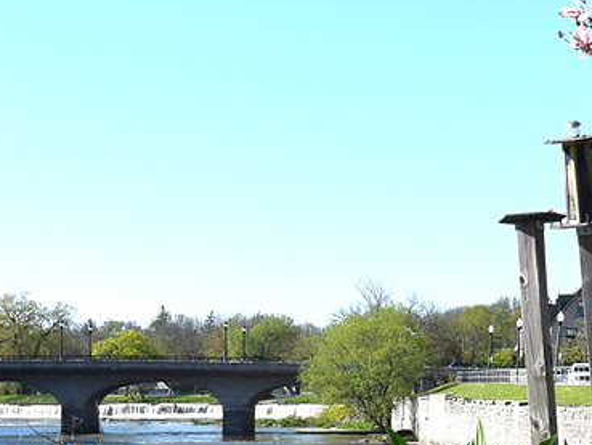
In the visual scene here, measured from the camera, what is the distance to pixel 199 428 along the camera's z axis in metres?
78.9

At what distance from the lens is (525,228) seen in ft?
25.5

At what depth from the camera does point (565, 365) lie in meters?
64.9

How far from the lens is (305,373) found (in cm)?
5890

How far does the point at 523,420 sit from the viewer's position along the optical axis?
37807 millimetres

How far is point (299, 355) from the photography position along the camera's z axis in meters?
76.8

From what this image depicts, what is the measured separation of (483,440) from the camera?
5.31 m

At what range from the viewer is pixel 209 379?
67.0 m

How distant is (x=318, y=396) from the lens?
60.3 metres
